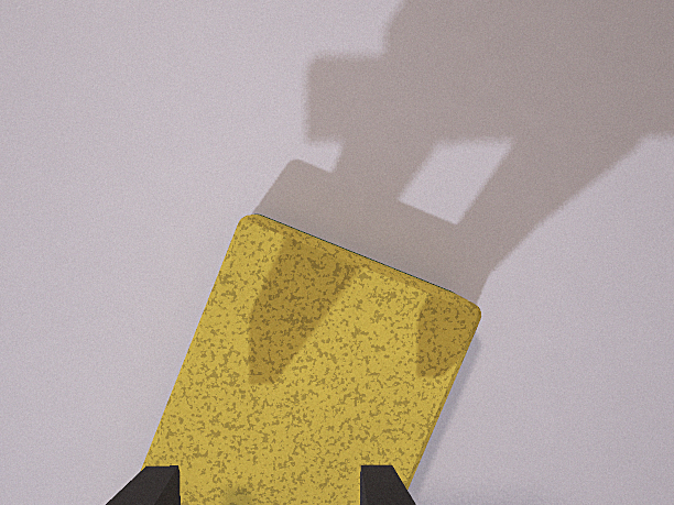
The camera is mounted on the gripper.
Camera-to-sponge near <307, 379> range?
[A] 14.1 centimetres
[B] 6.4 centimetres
A
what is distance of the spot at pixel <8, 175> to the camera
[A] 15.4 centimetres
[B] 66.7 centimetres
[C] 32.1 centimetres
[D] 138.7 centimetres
A
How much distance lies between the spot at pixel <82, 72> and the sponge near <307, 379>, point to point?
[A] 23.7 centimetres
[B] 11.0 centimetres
B
